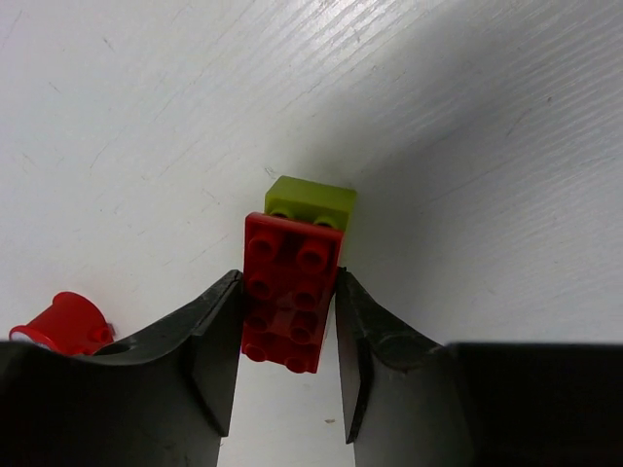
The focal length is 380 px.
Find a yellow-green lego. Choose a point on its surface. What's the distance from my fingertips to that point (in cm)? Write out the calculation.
Where the fingertips would meet: pixel (290, 280), depth ≈ 14.9 cm
Yellow-green lego: pixel (311, 201), depth ≈ 13.0 cm
Forward = object depth − fingertip depth = 13.0 − 14.9 = -1.9 cm
Right of the fingertips ≈ 0.8 cm
Down from the fingertips ≈ -2.9 cm
Total distance = √(forward² + right² + down²) = √((-1.9)² + 0.8² + (-2.9)²) = 3.6 cm
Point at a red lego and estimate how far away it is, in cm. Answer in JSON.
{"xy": [290, 292], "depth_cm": 13.1}
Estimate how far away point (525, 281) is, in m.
0.149
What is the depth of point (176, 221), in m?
0.181
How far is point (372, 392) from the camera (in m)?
0.071
